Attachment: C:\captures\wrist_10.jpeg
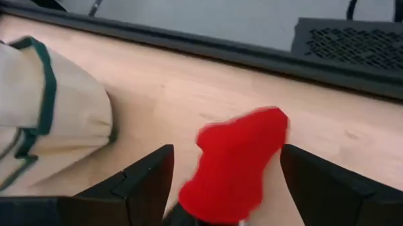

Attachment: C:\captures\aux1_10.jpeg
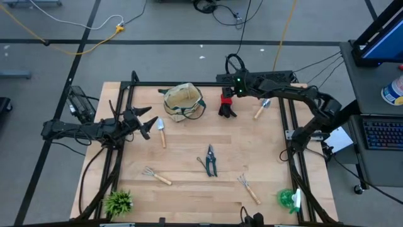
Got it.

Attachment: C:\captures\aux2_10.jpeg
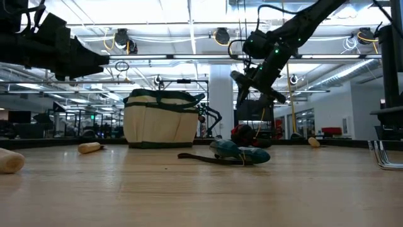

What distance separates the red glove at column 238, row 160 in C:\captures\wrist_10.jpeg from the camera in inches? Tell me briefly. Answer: Around 6.2 inches.
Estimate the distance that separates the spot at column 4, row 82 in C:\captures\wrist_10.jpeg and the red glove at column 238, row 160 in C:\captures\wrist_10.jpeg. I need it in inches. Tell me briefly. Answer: Somewhere around 7.0 inches.
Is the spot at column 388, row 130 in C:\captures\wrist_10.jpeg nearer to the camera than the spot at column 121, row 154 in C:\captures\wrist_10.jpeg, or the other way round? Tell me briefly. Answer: The nearer one is the spot at column 388, row 130 in C:\captures\wrist_10.jpeg.
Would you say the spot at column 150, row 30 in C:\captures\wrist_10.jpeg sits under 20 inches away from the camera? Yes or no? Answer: Yes.
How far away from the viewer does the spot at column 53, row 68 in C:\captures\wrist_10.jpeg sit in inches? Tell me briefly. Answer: 7.6 inches from the camera.
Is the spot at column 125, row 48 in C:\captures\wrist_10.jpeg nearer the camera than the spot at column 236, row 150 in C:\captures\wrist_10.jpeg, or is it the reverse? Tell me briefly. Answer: the spot at column 236, row 150 in C:\captures\wrist_10.jpeg
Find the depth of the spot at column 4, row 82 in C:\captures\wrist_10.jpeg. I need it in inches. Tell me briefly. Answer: Close to 6.1 inches.
